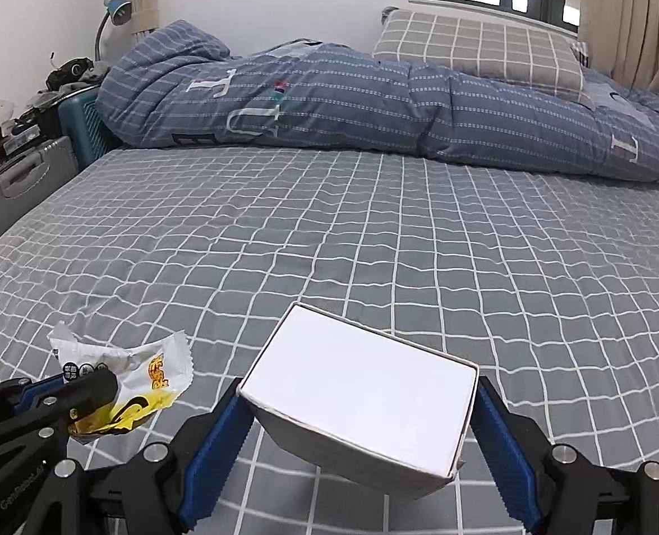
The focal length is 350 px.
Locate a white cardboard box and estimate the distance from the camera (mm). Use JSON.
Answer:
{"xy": [360, 396], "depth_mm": 98}

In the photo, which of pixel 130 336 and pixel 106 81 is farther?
pixel 106 81

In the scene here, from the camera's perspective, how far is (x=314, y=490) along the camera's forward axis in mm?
197

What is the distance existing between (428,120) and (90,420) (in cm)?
77.6

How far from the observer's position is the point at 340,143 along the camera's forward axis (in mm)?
786

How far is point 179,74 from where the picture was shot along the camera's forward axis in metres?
0.863

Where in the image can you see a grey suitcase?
[13,193]

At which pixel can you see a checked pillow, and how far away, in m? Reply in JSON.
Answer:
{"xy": [473, 51], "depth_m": 0.763}

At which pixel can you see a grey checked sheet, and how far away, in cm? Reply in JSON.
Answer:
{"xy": [467, 244], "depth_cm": 45.8}

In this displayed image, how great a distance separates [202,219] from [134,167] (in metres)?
0.474

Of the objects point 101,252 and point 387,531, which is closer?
point 387,531

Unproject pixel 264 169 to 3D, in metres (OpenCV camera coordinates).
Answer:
(-0.144, -0.215, 0.728)

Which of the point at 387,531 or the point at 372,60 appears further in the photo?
the point at 372,60

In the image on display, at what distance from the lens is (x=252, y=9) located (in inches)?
39.15

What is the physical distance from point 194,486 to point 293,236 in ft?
1.397

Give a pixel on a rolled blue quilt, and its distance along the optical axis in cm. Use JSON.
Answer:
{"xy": [383, 104], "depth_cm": 69.9}

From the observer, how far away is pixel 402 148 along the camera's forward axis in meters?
0.767

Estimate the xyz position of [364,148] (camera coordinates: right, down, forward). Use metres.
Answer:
(0.080, -0.285, 0.790)

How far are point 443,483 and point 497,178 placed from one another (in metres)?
0.744

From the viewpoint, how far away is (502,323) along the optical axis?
32.4 cm

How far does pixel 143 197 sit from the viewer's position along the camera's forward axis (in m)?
0.647

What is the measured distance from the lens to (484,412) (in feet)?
0.299
